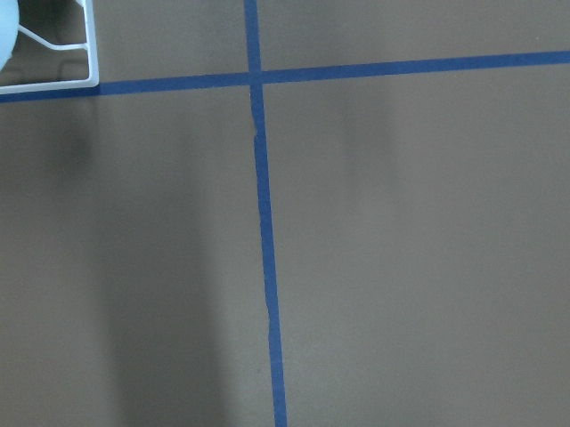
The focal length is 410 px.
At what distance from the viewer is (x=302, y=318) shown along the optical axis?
33.3cm

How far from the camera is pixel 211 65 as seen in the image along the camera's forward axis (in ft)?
1.053

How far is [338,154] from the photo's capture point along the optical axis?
1.074ft

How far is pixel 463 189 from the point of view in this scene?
0.332 metres

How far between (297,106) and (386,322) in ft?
0.618

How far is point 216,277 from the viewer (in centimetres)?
33.0

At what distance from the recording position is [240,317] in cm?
33.2

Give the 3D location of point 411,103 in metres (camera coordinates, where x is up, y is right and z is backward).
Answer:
(0.086, 0.100, -0.327)

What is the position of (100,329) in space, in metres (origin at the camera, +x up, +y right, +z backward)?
(-0.094, -0.149, -0.329)

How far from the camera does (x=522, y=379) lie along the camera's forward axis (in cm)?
34.1

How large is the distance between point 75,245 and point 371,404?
272mm

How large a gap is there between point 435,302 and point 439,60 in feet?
0.637

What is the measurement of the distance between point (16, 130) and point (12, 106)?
0.019 m

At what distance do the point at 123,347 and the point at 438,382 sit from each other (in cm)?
25.8

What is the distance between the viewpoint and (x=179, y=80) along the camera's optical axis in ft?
1.052

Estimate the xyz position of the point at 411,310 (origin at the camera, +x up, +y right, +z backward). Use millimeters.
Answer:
(-81, 102, -335)

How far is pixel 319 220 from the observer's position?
1.081 ft

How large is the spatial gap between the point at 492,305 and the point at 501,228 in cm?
6.4
